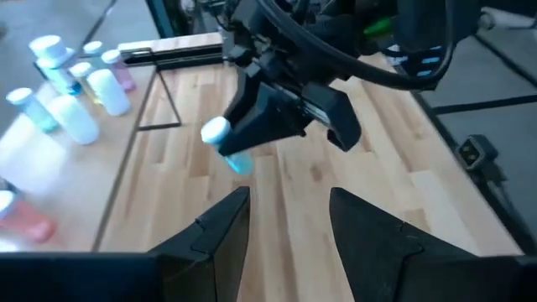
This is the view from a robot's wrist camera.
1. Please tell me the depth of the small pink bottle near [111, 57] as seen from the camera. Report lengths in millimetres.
Around 402mm.
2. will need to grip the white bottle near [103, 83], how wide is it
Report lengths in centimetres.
Around 3.4cm.
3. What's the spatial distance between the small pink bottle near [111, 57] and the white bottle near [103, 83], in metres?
Around 0.060m.
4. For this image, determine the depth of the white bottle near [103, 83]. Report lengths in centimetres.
Around 36.8cm.
